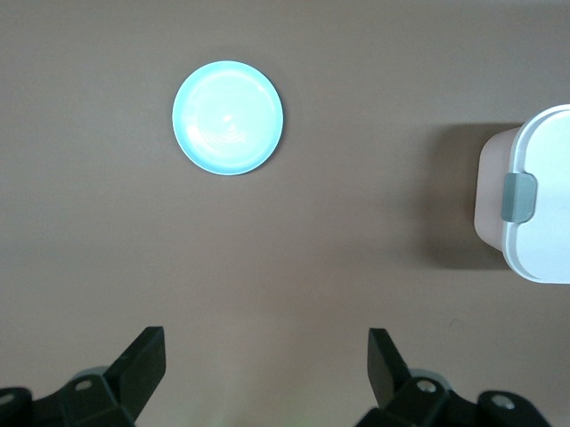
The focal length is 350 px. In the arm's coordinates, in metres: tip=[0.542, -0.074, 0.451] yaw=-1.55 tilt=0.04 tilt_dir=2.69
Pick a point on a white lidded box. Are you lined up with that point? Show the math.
White lidded box: at (530, 205)
Going straight down, the gripper lands at: (287, 220)
Offset right in the image ~ 0.322 m
Offset up in the image ~ 0.036 m
Image right, in the arm's axes = (cos(yaw), sin(yaw)) = (cos(-1.55), sin(-1.55)) = (0.021, -1.000)
Image up, in the arm's axes = (-sin(yaw), cos(yaw)) = (1.000, 0.021)
Move = offset right * image right + offset up * image up = 0.322 * (0.021, -1.000) + 0.036 * (1.000, 0.021) = (0.043, -0.321) m
Target = tip + move = (0.542, -0.074) + (0.043, -0.321) = (0.585, -0.395) m
Length of the move = sqrt(0.043**2 + (-0.321)**2) = 0.324 m
Lined up (within 0.02 m)? 0.324 >= 0.02, so no
